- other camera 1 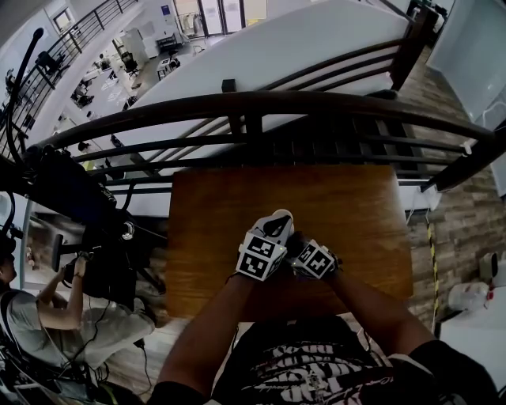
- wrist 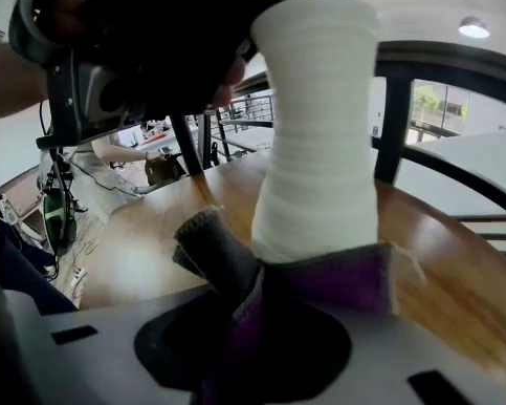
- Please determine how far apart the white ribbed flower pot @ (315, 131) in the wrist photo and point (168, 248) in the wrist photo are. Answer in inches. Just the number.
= 10.1
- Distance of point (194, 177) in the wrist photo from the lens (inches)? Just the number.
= 17.9
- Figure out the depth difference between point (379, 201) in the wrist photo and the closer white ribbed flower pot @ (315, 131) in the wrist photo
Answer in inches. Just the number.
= 7.2
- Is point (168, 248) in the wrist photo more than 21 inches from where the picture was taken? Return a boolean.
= False
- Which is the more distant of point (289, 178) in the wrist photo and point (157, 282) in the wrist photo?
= point (157, 282) in the wrist photo
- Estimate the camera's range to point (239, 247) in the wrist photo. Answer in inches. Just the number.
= 3.5
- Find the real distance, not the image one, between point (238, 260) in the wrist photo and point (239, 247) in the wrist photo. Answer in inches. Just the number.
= 0.3
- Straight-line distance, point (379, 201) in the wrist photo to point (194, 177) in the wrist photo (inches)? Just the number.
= 18.1
